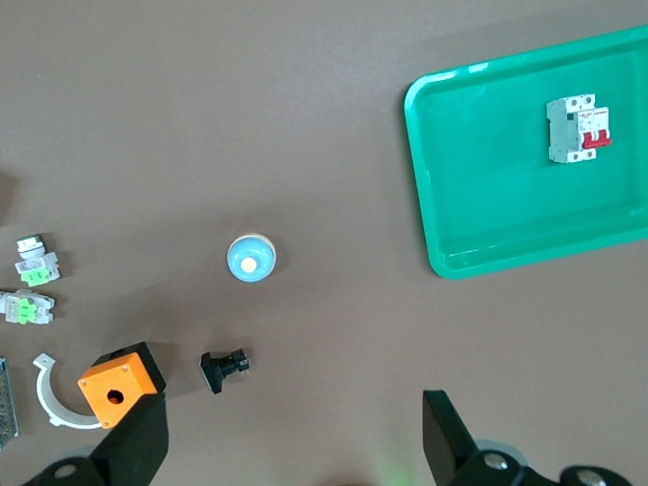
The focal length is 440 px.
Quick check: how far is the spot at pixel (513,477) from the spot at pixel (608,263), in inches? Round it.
About 25 in.
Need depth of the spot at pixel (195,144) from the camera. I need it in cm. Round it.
Maybe 55 cm.
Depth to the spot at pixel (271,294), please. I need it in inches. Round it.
I'd say 24 in.
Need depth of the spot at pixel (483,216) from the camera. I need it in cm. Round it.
Estimated at 59 cm.
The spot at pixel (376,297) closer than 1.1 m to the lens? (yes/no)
Yes.
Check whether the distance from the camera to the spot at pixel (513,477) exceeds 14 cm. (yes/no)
No.
